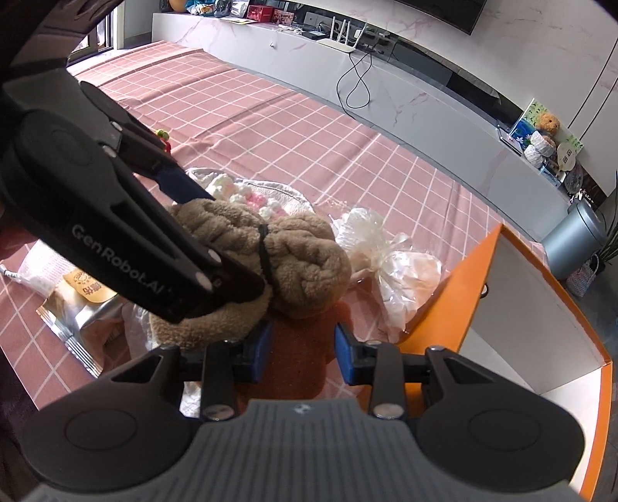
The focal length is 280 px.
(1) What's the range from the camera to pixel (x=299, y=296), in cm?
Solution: 15.4cm or so.
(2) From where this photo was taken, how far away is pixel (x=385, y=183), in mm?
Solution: 377mm from the camera.
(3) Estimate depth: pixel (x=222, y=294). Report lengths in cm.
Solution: Depth: 13.6cm.
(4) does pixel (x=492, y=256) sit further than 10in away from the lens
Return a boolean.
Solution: false
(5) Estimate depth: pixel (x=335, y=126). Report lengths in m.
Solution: Pixel (x=335, y=126) sits about 0.439m away.
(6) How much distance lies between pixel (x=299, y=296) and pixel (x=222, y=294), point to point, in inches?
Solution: Roughly 1.6in.
